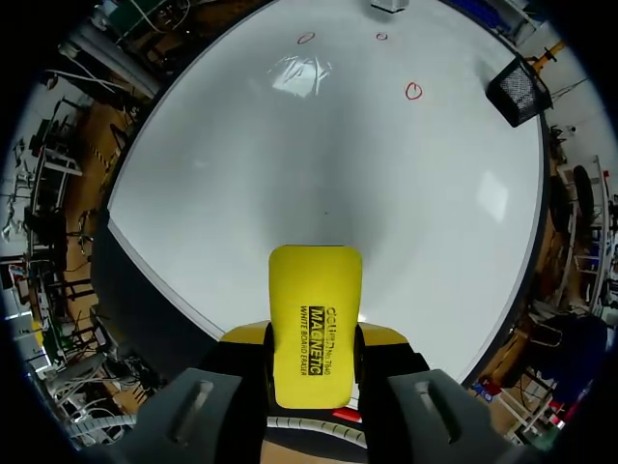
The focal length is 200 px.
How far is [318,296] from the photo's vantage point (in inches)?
3.73

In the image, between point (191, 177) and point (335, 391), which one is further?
point (191, 177)

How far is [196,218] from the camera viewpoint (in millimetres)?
187

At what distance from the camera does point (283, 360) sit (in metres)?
0.091

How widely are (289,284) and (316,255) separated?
19 mm

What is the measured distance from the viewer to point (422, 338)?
0.573 feet

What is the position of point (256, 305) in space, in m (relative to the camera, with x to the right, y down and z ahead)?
(-0.056, 0.067, 0.183)

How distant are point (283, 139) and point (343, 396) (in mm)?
213

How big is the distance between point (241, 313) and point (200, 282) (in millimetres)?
55

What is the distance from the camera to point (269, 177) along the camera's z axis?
0.598ft

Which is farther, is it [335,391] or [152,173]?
[152,173]

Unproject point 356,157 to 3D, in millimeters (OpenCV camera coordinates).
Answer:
(40, -74, 178)

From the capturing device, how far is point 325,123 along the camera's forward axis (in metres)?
0.179

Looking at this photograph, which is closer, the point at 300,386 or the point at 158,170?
the point at 300,386

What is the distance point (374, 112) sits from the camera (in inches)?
6.94

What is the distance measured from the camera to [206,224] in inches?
7.32

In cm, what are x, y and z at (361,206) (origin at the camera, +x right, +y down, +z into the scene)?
(4.3, -2.7, 17.8)

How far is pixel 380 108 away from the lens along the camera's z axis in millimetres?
176

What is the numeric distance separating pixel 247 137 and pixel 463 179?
0.770 feet

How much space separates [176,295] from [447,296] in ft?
0.979

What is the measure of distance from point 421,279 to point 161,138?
1.152 ft
